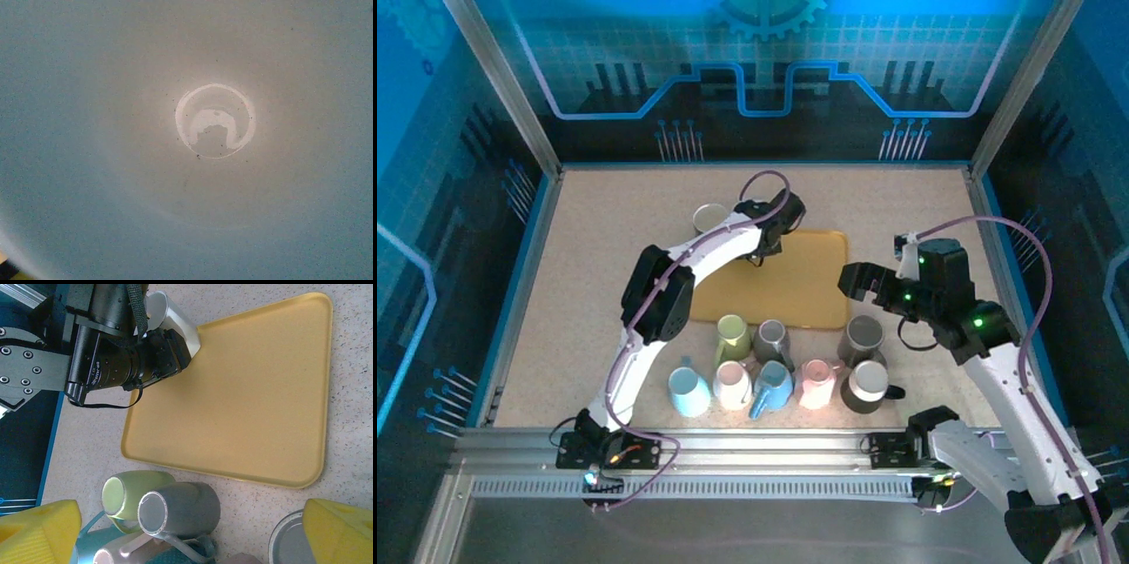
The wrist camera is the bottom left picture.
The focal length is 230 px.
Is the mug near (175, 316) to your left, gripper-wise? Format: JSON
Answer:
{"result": true}
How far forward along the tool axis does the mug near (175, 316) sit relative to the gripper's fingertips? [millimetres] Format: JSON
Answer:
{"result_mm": 319}
